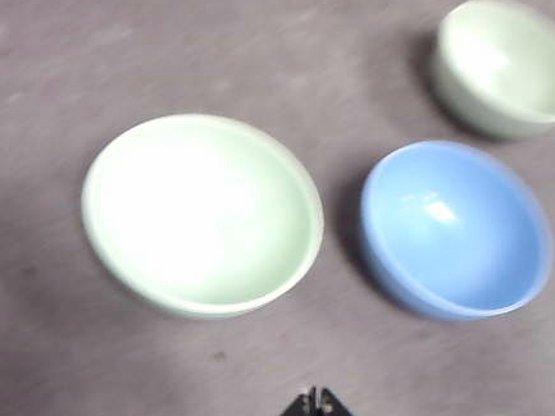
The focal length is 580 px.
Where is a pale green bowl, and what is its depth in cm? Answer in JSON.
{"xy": [204, 213], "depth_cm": 39.6}
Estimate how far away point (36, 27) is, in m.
0.44
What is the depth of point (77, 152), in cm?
40.1
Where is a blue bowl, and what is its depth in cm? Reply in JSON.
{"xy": [455, 228], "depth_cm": 45.2}
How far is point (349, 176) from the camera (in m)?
0.46
